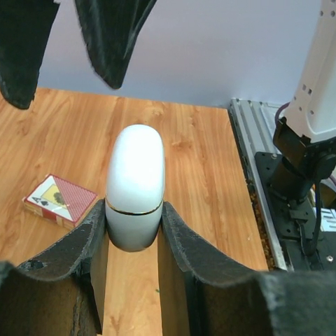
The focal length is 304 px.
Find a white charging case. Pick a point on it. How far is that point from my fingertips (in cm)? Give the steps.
Where the fingertips would meet: pixel (134, 206), depth ~ 14.9 cm
White charging case: pixel (135, 176), depth ~ 10.7 cm
Forward = object depth - fingertip depth = 10.7 - 14.9 = -4.2 cm
Right of the fingertips ~ 0.1 cm
Down from the fingertips ~ -1.6 cm
Straight-line distance = sqrt(forward**2 + right**2 + down**2) = sqrt((-4.2)**2 + 0.1**2 + (-1.6)**2) = 4.5 cm
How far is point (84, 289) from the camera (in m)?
0.066
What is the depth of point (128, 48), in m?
0.116
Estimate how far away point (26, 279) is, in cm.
3.9
